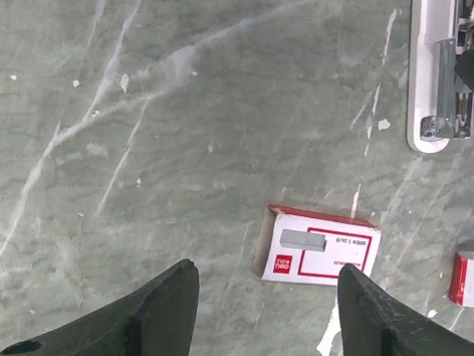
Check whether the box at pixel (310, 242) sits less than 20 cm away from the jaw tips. Yes
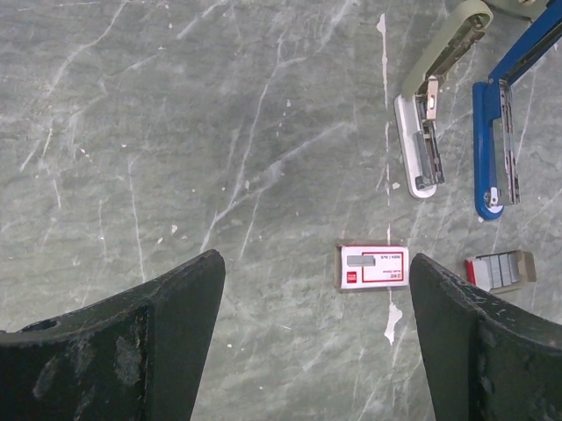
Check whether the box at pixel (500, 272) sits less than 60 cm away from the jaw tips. Yes
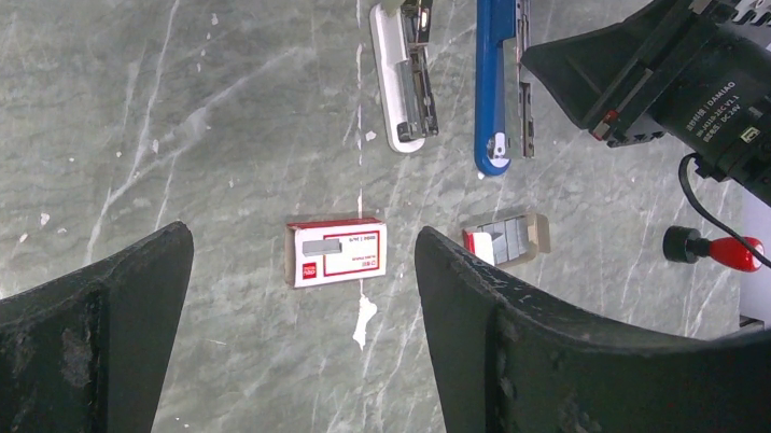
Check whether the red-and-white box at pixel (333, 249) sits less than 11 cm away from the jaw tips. No
